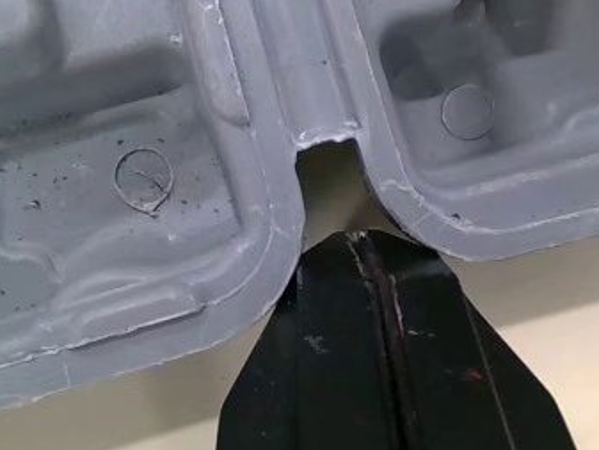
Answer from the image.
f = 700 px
From where the picture was taken, the spot at pixel (73, 50) is about 9.1cm away.
Measured from the camera, the spot at pixel (333, 313) is 7.4cm away.
The distance from the camera to the spot at pixel (361, 11) is 8.6cm.
Along the camera's viewing axis, the spot at pixel (109, 225) is 9.6cm out.
The 3D distance between the spot at pixel (333, 313) and the spot at pixel (269, 128) comes to 2.3cm.
